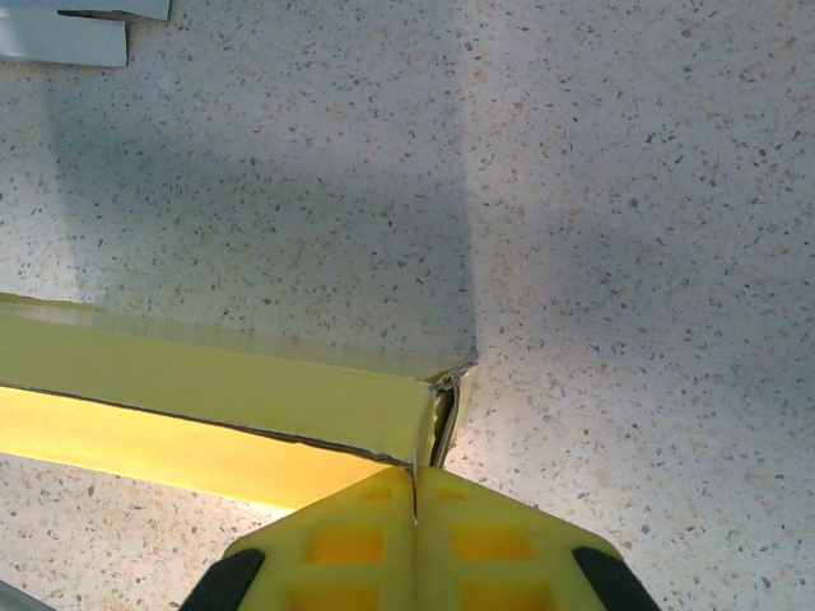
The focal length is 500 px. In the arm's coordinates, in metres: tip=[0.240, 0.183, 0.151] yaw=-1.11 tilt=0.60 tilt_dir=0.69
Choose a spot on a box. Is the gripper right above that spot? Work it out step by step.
Box: pixel (217, 382)
Going straight down, the gripper lands at: (461, 422)
Error right in the picture ≈ -0.042 m
Error up in the picture ≈ 0.021 m
Picture right, in the arm's axes = (cos(yaw), sin(yaw)) = (cos(-1.11), sin(-1.11)) = (0.445, -0.896)
Picture up, in the arm's axes = (-sin(yaw), cos(yaw)) = (0.896, 0.445)
Move = error right × picture right + error up × picture up = -0.042 × (0.445, -0.896) + 0.021 × (0.896, 0.445) = (0.000, 0.047) m
New position = tip + move = (0.240, 0.183) + (0.000, 0.047) = (0.240, 0.230) m
Distance to move = √(0.000² + 0.047²) = 0.047 m
Lined up (within 0.02 m)? 0.047 ≥ 0.02, so no
